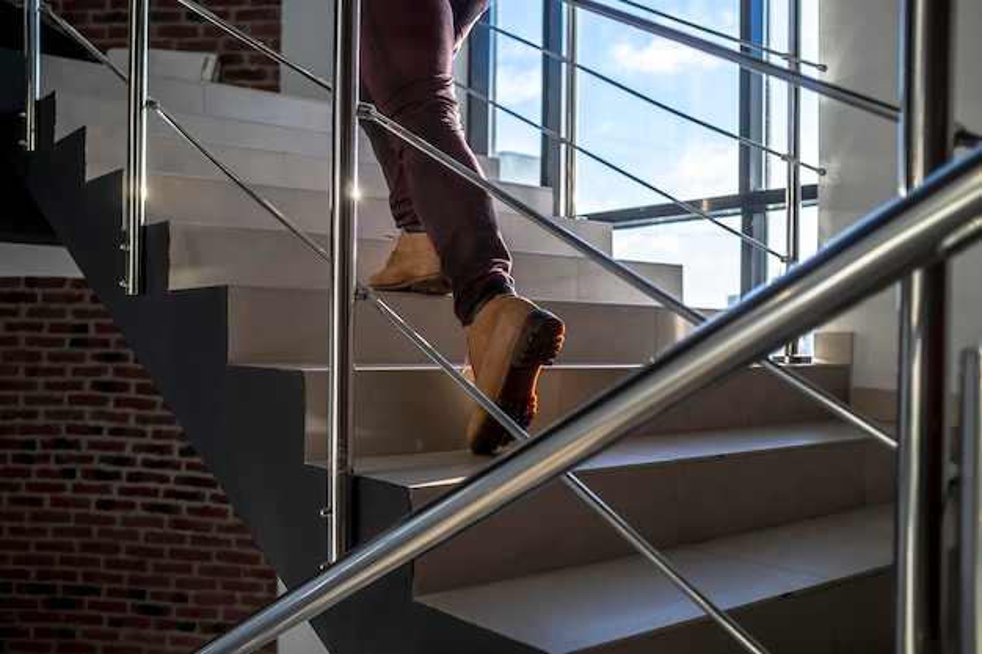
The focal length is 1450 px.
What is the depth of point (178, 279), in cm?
316.8
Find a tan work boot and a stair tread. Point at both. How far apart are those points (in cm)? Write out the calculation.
Tan work boot: at (509, 364), depth ~ 266.9 cm
Stair tread: at (618, 454), depth ~ 291.1 cm
Difference in the image plane ~ 29.0 cm
Depth difference = 291.1 - 266.9 = 24.2 cm
Total distance = sqrt(difference in the image plane**2 + depth difference**2) = sqrt(29.0**2 + 24.2**2) = 37.8 cm
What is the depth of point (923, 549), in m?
1.59
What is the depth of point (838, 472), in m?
3.19
